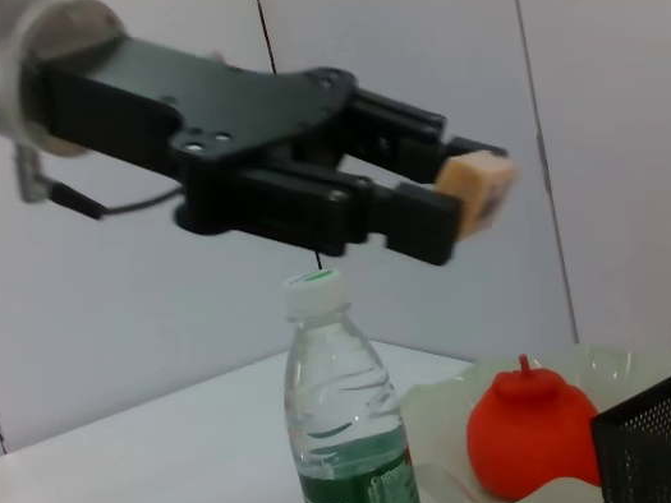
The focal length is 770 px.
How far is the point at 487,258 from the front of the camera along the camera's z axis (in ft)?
2.29

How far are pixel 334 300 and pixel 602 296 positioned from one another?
0.978ft

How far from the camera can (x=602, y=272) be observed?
0.59 metres

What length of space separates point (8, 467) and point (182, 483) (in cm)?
23.5

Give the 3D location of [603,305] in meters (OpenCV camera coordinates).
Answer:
(0.205, 0.042, 0.596)

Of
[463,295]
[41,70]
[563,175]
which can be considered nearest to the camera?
[41,70]

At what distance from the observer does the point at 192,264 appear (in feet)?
2.95

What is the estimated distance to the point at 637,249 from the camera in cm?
55.5

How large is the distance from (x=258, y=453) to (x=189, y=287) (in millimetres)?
301

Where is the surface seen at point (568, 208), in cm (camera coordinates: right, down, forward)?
(17.9, -3.3, 60.1)

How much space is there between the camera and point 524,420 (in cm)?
46.7

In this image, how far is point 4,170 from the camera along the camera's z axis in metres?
0.80

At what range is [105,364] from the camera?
0.86 meters

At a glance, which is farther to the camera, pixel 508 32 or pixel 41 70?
pixel 508 32

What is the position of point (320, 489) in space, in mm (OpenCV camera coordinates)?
(-8, 118, 381)

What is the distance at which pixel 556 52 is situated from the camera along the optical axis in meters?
0.57

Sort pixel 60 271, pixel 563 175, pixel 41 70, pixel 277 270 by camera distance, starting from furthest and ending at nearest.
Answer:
pixel 277 270 → pixel 60 271 → pixel 563 175 → pixel 41 70

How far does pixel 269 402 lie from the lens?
2.544 ft

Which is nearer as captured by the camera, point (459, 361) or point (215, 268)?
point (459, 361)

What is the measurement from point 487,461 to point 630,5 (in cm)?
30.4

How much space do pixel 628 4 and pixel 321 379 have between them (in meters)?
0.32

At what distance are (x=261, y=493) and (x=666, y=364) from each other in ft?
0.97

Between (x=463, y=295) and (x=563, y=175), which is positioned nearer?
(x=563, y=175)
